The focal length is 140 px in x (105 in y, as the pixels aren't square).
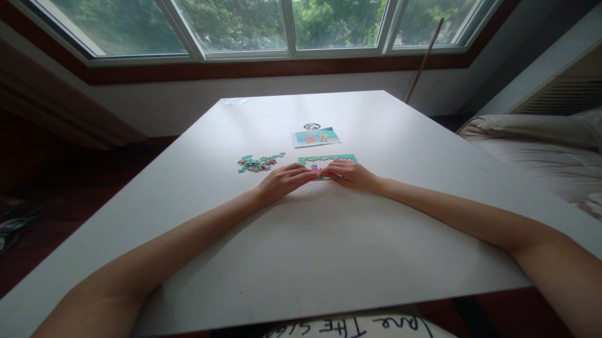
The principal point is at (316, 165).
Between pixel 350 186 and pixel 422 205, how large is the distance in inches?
5.00

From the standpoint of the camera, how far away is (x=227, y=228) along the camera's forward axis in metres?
0.24

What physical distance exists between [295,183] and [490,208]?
1.006ft

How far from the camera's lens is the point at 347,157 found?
38.9 centimetres

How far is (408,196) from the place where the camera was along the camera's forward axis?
0.25 metres

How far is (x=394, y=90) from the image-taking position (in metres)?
1.44

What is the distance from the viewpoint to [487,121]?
107.4cm

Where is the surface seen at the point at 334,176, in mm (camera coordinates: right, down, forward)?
(36, 28, 285)

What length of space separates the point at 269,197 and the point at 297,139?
28.3 centimetres

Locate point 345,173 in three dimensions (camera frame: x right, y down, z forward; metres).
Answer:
(0.054, 0.020, 0.272)

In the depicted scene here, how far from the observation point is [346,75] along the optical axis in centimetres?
134.7

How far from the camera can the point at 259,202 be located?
249 millimetres

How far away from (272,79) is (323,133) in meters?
1.32

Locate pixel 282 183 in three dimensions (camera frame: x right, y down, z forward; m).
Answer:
(-0.058, 0.041, 0.248)

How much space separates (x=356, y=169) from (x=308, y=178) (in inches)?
3.64

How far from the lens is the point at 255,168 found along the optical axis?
0.36m

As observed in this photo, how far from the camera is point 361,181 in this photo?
0.27 meters
